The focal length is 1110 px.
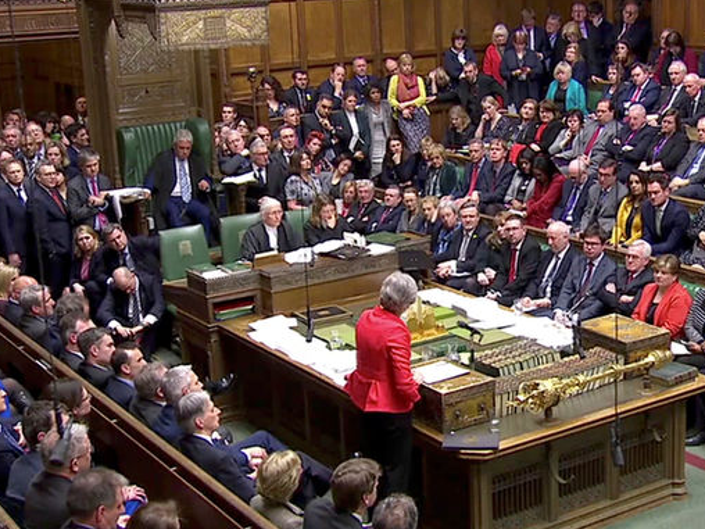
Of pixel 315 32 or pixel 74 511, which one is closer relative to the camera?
pixel 74 511

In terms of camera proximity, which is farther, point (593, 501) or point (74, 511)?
point (593, 501)

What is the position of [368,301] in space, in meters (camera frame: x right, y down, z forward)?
(0.10, 0.23, 6.96)

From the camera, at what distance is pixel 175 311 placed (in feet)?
25.1

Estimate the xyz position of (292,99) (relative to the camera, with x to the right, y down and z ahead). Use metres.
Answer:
(-0.65, -1.78, 12.02)

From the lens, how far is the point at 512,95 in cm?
1217

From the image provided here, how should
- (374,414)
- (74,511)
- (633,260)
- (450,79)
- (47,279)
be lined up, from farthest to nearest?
(450,79)
(47,279)
(633,260)
(374,414)
(74,511)

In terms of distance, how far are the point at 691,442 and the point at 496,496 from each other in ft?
5.40

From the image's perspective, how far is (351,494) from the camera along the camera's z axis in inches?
152

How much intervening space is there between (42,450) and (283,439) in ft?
8.25

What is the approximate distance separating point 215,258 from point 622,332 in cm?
376

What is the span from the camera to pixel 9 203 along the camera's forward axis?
8338mm

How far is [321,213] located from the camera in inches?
314

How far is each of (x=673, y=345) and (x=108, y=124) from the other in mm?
5777

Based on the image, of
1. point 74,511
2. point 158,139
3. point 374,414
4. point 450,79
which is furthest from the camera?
point 450,79

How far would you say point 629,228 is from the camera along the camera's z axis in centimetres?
761

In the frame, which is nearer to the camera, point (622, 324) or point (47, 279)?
point (622, 324)

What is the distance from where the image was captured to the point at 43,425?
4230 mm

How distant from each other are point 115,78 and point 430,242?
3648 millimetres

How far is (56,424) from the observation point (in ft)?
13.8

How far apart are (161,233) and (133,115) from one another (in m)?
2.54

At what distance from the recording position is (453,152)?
1031 cm

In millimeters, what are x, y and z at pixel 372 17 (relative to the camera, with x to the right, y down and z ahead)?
(246, -3004, 13497)
